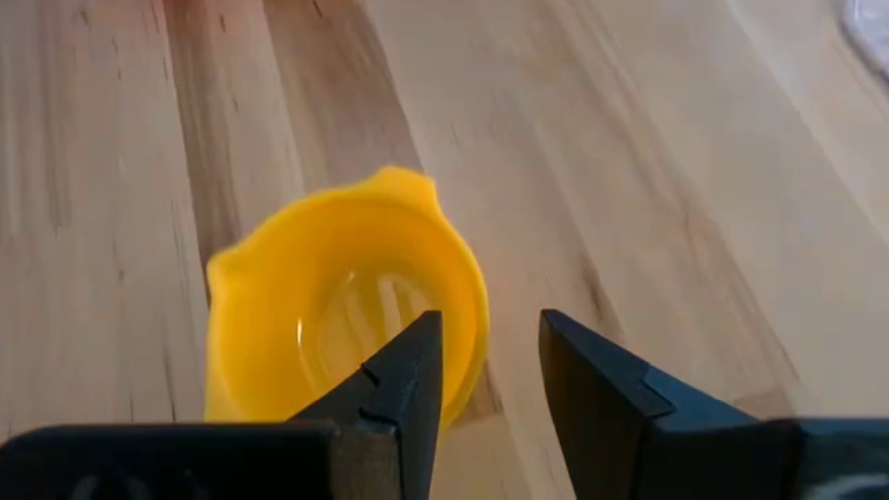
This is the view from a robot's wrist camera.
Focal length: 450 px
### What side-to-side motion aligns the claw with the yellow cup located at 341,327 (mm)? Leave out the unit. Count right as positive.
-48

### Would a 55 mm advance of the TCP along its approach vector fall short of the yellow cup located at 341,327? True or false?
false

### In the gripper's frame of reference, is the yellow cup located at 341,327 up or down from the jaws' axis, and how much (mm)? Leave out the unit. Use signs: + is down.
20

